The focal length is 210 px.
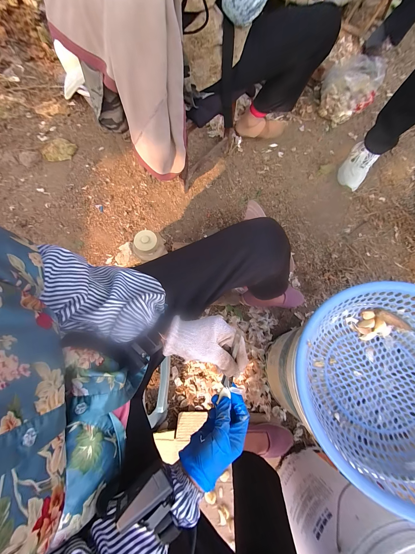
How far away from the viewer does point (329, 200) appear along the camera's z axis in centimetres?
96.5

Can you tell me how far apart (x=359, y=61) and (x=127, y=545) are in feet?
5.713

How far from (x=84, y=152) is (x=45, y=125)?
0.265 metres

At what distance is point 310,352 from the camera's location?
1.535 ft

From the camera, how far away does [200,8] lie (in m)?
0.522

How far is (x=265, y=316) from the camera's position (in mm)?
789

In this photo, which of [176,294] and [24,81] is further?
[24,81]

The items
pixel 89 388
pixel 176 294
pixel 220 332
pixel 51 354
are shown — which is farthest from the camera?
pixel 176 294

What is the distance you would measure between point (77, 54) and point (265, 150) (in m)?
0.784

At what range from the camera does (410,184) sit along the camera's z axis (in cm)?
99.6

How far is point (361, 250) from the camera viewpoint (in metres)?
0.893

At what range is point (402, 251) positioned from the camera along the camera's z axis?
893 mm

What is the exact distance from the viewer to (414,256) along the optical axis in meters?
0.887

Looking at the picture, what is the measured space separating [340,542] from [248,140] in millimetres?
1294

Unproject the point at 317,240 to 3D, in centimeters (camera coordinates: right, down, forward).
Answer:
(46.6, -15.6, 90.8)

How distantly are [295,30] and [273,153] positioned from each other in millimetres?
434

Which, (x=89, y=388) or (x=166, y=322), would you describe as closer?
(x=89, y=388)

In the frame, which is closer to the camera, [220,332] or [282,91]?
[220,332]

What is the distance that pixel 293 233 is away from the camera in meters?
0.905

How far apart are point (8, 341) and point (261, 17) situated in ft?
3.092

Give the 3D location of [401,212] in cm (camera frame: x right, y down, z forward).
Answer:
(85.8, -28.5, 95.3)

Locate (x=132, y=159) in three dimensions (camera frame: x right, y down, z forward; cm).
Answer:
(-33.8, -52.9, 96.8)

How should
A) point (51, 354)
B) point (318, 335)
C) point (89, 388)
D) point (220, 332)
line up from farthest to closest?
point (318, 335)
point (220, 332)
point (89, 388)
point (51, 354)
